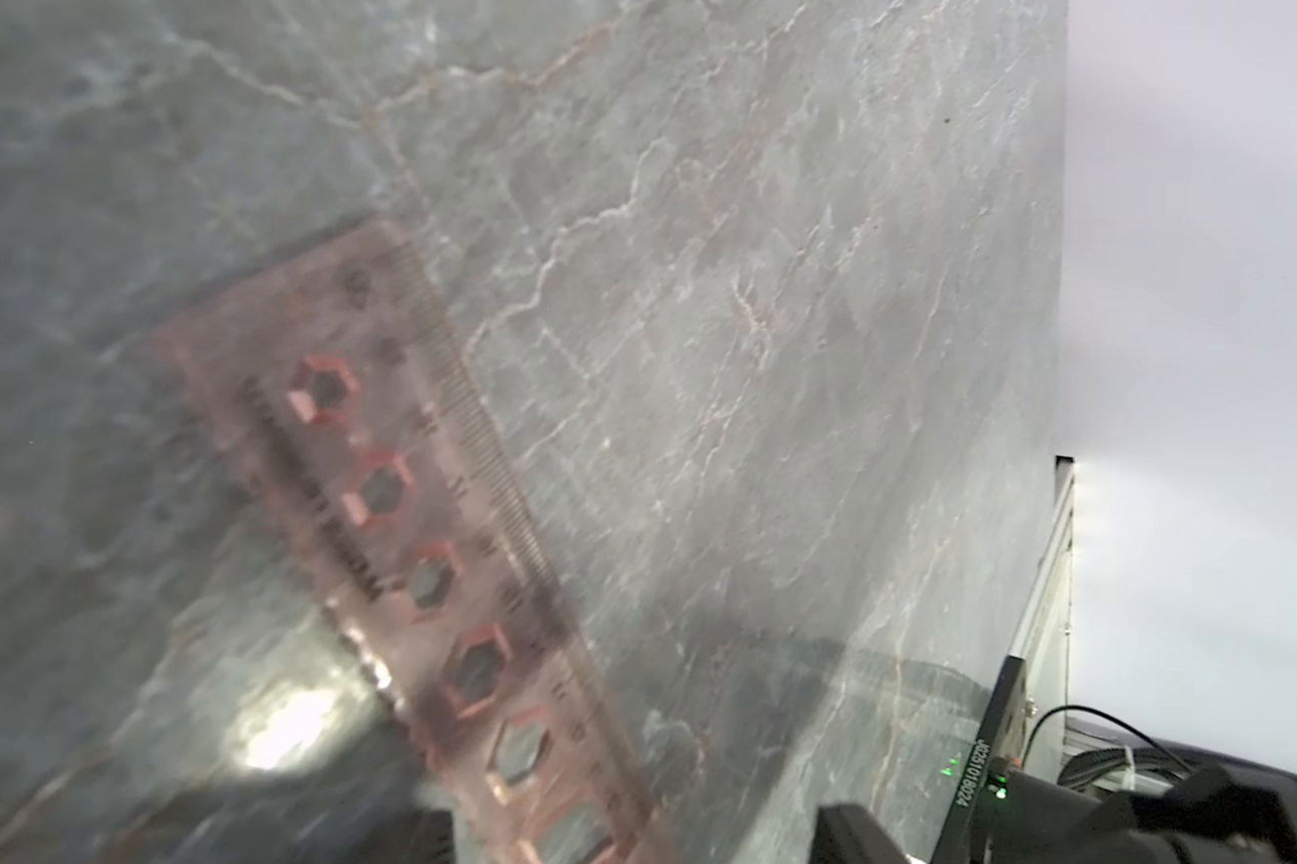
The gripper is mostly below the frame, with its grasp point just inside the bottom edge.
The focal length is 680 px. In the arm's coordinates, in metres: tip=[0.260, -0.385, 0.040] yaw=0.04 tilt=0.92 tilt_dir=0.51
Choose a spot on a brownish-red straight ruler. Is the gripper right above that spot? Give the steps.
Brownish-red straight ruler: at (318, 357)
Spot straight below the gripper: (512, 783)
Error right in the picture ≈ -0.028 m
Error up in the picture ≈ 0.063 m
Picture right, in the arm's axes = (cos(yaw), sin(yaw)) = (cos(0.04), sin(0.04)) = (0.999, 0.040)
Picture up, in the arm's axes = (-sin(yaw), cos(yaw)) = (-0.040, 0.999)
Move = error right × picture right + error up × picture up = -0.028 × (0.999, 0.040) + 0.063 × (-0.040, 0.999) = (-0.030, 0.062) m
Target = tip + move = (0.260, -0.385) + (-0.030, 0.062) = (0.230, -0.323) m
Distance to move = √((-0.030)² + 0.062²) = 0.069 m
Lined up (within 0.02 m)? 0.069 ≥ 0.02, so no
